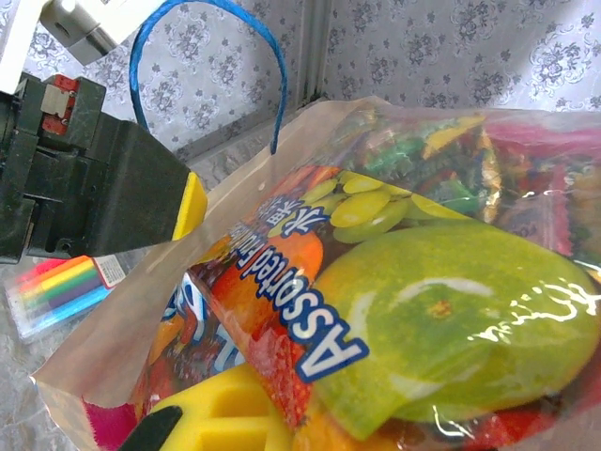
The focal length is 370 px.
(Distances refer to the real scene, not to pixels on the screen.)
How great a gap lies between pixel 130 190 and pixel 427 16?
1.669ft

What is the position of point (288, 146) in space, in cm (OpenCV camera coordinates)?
(-0.9, -5.5, 25.5)

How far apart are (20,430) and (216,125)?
1.644 ft

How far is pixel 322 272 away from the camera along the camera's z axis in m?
0.080

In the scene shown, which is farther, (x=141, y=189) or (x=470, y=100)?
(x=470, y=100)

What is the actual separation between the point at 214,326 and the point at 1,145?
0.093 metres

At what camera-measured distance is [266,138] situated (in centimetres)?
64.3

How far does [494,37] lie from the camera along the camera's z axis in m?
0.456

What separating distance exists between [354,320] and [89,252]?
0.430 ft

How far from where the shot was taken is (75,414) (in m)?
0.162

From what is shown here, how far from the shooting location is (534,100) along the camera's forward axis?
45.9 centimetres

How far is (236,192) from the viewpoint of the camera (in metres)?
0.231

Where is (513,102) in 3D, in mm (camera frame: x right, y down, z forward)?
(279, -162, 480)

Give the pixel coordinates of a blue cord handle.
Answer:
[281, 70]

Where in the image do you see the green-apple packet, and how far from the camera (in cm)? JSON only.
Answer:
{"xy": [441, 320], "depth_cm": 6.0}

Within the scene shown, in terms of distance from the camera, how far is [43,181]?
4.80 inches

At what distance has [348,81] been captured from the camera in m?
0.678

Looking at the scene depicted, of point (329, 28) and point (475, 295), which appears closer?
point (475, 295)

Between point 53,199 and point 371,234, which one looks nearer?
point 371,234
